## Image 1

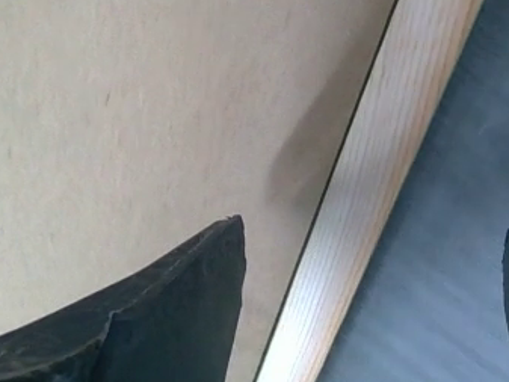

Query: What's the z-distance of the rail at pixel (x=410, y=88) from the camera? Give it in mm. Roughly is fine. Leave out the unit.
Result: 148
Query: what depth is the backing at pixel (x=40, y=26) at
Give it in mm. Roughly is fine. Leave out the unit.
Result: 184
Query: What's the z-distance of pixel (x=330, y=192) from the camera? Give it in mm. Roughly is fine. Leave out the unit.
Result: 171
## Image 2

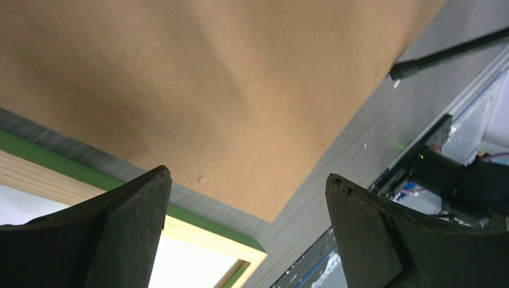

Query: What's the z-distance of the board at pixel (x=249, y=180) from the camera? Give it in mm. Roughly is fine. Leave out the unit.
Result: 230
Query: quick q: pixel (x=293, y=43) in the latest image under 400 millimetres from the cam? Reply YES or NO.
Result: YES
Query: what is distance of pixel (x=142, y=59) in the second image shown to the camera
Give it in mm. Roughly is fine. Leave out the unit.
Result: 138
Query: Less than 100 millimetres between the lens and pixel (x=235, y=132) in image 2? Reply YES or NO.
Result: NO
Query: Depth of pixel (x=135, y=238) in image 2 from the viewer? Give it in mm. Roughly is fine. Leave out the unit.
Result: 103
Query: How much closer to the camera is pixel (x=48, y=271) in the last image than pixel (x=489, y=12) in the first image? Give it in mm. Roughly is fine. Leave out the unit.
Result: 72
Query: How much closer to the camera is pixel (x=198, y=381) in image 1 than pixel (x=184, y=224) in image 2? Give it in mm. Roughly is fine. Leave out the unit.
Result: 70
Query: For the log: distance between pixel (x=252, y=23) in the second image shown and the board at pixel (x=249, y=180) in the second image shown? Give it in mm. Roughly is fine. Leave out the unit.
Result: 127
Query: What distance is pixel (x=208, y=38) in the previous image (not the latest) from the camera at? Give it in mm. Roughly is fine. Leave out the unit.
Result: 165
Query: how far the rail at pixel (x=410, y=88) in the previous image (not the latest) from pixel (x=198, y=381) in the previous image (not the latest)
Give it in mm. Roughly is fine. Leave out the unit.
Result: 78
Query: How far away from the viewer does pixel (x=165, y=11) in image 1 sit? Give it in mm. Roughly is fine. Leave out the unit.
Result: 166
